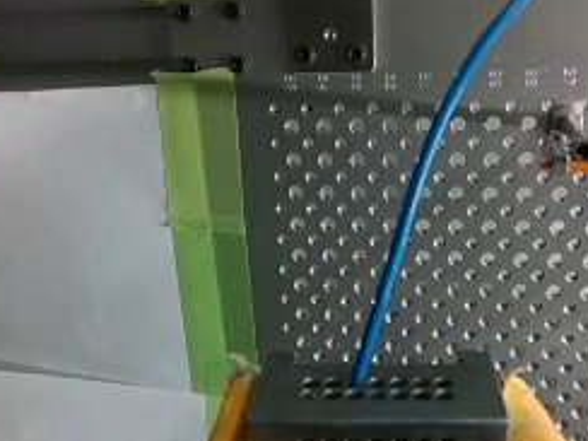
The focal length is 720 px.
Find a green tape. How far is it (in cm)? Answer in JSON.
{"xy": [201, 95], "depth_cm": 44.3}
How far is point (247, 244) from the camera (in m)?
0.469
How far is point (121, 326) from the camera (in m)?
0.507
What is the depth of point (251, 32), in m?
0.425
